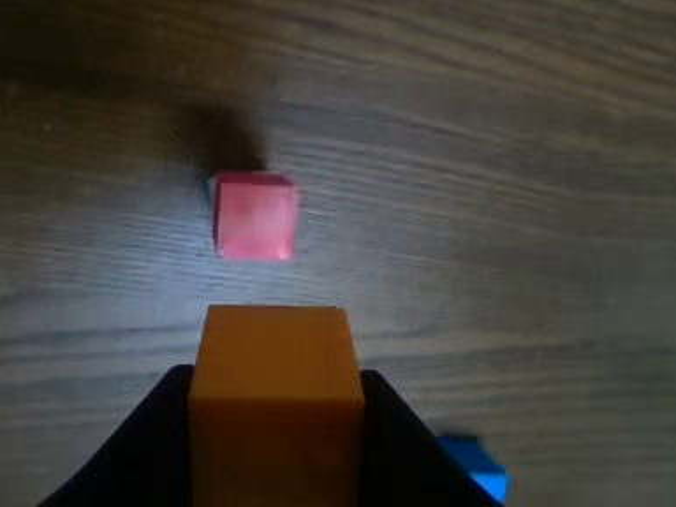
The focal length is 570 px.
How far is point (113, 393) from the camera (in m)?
0.246
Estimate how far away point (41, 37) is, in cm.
21.6
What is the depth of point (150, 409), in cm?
7.8
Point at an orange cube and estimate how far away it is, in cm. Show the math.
Position in the image: (277, 402)
Endpoints: (189, 406), (363, 406)
Size in pixels = 363 - 189 = 174 px
Real size ~ 2.4 cm
Depth = focal length * real size / size in pixels = 570 * 2.4 / 174 = 7.9 cm
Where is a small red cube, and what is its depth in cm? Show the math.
Position in the image: (254, 196)
Endpoints: (215, 216), (296, 216)
Size in pixels = 296 - 215 = 81 px
Real size ~ 2.7 cm
Depth = focal length * real size / size in pixels = 570 * 2.7 / 81 = 19.0 cm
